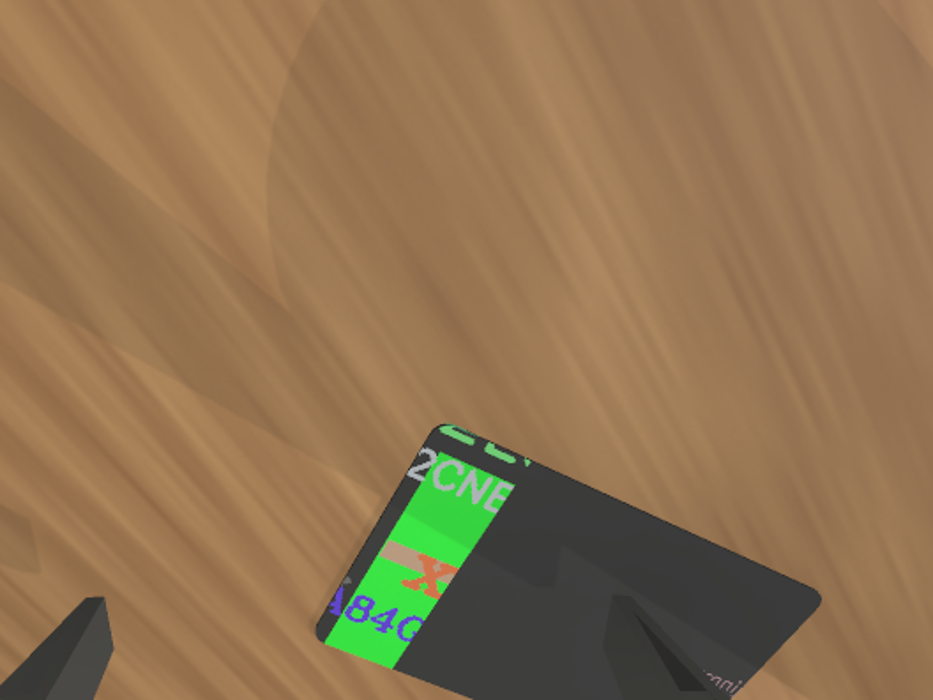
The gripper's vertical error to the spot at <22, 377>, expressed in its own frame, is 4 centimetres up.
In the gripper's forward direction, the gap from the tips to the spot at <22, 377> measures 1 centimetre.
To line up with the card, the gripper must shift right.
